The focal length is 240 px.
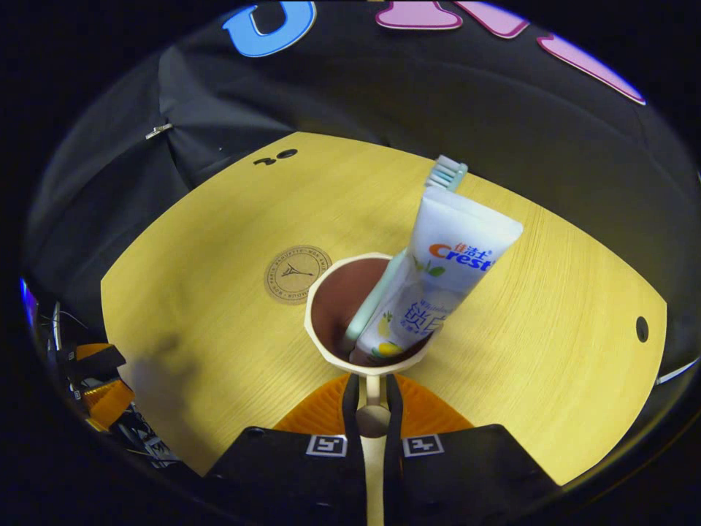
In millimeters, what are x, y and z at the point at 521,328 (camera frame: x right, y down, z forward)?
(180, 78, 191)

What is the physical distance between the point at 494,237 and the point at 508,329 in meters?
0.195

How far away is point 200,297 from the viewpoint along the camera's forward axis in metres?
0.283

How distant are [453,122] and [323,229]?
0.286 m

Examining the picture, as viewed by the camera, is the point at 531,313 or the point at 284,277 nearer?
the point at 531,313

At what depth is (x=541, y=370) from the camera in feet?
0.511

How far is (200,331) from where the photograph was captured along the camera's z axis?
24.9cm

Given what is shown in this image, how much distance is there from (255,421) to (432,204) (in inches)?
10.31

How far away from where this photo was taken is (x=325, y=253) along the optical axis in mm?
291

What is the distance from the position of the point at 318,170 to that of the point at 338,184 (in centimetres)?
8.0

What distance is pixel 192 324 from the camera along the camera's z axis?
0.256 metres

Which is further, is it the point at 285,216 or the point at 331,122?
the point at 331,122

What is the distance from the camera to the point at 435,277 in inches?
3.19

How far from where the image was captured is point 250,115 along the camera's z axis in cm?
54.0

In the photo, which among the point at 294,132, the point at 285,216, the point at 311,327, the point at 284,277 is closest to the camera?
the point at 311,327

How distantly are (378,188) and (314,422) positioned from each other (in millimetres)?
360

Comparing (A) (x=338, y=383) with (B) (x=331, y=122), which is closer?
(A) (x=338, y=383)

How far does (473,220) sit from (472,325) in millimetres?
185

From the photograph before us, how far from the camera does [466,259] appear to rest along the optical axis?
72 mm

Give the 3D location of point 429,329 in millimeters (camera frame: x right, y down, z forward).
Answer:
(36, 34, 99)

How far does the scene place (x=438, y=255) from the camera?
7.6cm

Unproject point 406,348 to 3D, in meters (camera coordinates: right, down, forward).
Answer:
(0.029, 0.051, 0.113)

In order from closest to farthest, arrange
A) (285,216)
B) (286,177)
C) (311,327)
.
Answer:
1. (311,327)
2. (285,216)
3. (286,177)
